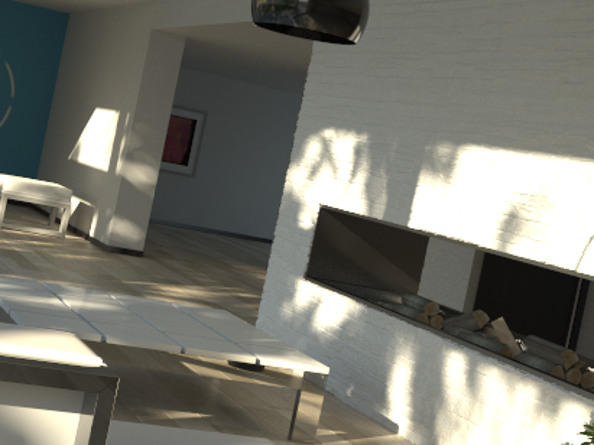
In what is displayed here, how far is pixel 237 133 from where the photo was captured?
16116 millimetres

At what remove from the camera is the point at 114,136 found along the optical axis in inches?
448

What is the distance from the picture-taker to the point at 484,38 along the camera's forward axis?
5503 mm

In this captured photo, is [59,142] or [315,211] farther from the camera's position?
[59,142]

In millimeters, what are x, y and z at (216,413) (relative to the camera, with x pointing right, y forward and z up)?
(-331, 5229, -777)

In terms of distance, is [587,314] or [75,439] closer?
[75,439]

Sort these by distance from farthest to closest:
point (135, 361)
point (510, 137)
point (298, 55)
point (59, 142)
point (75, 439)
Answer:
1. point (59, 142)
2. point (298, 55)
3. point (510, 137)
4. point (135, 361)
5. point (75, 439)

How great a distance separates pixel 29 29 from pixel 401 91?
861cm

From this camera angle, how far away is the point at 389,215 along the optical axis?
6020 mm

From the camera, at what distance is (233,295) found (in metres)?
9.66

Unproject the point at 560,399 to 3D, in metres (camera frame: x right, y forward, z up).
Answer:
(0.93, 4.62, -0.63)

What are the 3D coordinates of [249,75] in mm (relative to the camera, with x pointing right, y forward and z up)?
(-550, 14674, 1688)

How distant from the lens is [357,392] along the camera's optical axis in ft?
19.8

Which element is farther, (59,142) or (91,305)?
(59,142)

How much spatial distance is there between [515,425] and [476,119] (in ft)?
4.38

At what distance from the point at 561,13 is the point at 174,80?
638 cm

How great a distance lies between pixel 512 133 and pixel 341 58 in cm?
183

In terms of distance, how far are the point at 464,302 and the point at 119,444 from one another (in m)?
6.60

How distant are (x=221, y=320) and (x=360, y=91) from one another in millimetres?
1496

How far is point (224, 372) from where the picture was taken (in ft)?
16.0

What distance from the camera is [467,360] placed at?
5.21m

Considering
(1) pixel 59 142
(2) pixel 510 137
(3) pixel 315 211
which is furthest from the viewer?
(1) pixel 59 142

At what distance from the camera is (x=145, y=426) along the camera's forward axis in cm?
307
